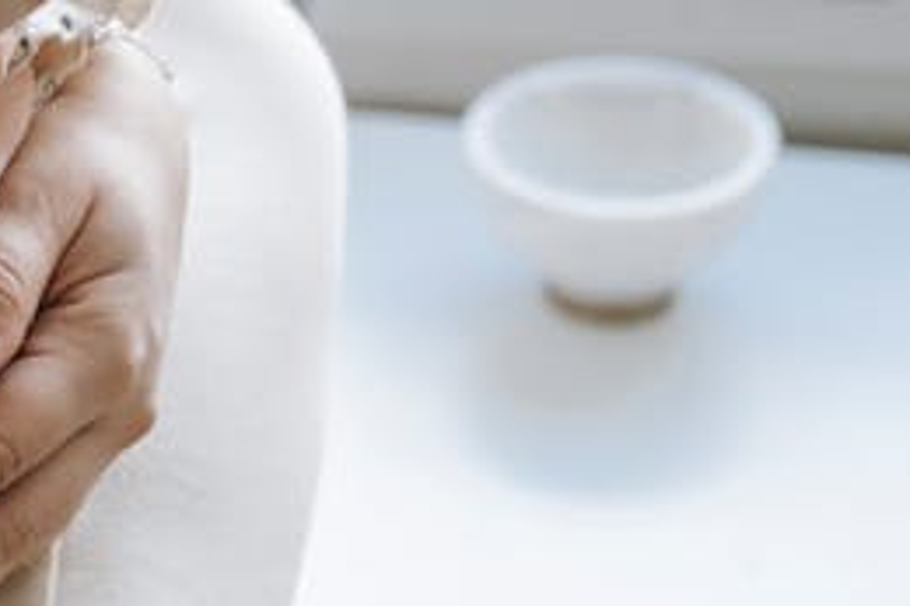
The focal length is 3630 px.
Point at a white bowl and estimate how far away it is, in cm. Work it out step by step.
Pixel: (617, 169)
Edges: (477, 173), (771, 162)
Apparent span = sqrt((771 - 477)**2 + (173 - 162)**2) = 294 px
Actual span ~ 11.2 cm
Depth = focal length * actual span / apparent span = 3630 * 11.2 / 294 = 138.3 cm
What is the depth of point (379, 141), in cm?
147.5
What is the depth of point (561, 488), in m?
1.291
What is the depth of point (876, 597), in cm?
122.9
